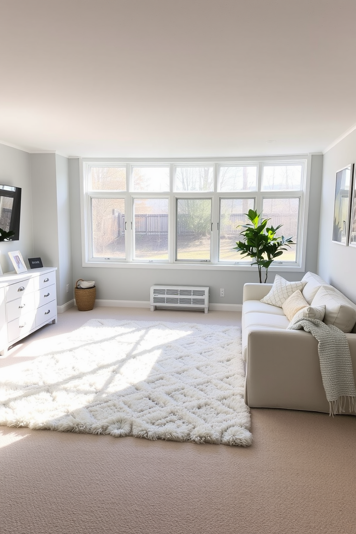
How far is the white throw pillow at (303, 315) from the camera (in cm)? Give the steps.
Opposite edges: (287, 328), (325, 305)
Actual size ~ 36.7 cm
Size in pixels = sqrt((325 - 287)**2 + (328 - 305)**2) = 44 px
Focal length ~ 360 px
Distance from the camera = focal length * actual size / size in pixels = 360 * 36.7 / 44 = 300.3 cm
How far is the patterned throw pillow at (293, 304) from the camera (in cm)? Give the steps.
Opposite edges: (284, 314), (303, 297)
Actual size ~ 27.3 cm
Size in pixels = sqrt((303 - 284)**2 + (314 - 297)**2) = 25 px
Distance from the camera = focal length * actual size / size in pixels = 360 * 27.3 / 25 = 393.1 cm
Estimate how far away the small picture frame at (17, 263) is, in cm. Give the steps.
Opposite edges: (13, 251), (22, 273)
Actual size ~ 30.9 cm
Size in pixels = sqrt((22 - 13)**2 + (273 - 251)**2) = 24 px
Distance from the camera = focal length * actual size / size in pixels = 360 * 30.9 / 24 = 463.5 cm
